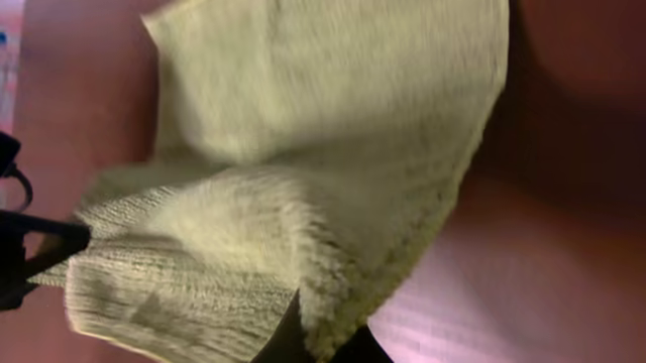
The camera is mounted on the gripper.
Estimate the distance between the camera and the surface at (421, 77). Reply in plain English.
The camera's distance to the surface at (421, 77) comes out to 17.1 centimeters.
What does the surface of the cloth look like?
It looks soft and fuzzy, with fine ribbed lines in places.
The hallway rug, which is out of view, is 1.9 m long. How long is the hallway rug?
1.9 m
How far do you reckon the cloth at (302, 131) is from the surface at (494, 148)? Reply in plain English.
The 3D distance between the cloth at (302, 131) and the surface at (494, 148) comes to 11.2 centimeters.
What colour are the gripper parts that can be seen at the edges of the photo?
Black
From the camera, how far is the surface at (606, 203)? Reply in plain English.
Looking through the camera, the surface at (606, 203) is about 12.4 centimeters away.
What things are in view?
A cloth, a tabletop and parts of a gripper
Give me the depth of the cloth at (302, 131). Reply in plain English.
Looking through the camera, the cloth at (302, 131) is about 21.2 centimeters away.
